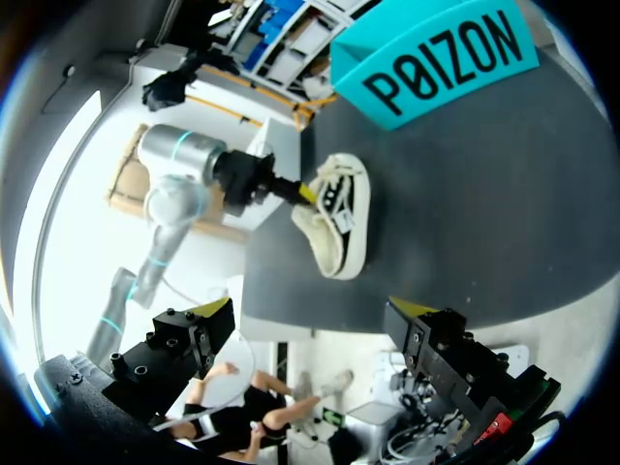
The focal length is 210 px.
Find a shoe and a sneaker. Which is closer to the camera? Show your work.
Shoe: at (339, 385), depth ≈ 104.5 cm
Sneaker: at (334, 227), depth ≈ 33.0 cm
Comparison: 33.0 < 104.5
Closer: sneaker
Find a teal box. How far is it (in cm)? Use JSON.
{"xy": [412, 75], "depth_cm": 22.6}
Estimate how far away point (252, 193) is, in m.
0.349
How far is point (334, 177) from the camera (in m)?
0.357
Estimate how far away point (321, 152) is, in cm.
57.4
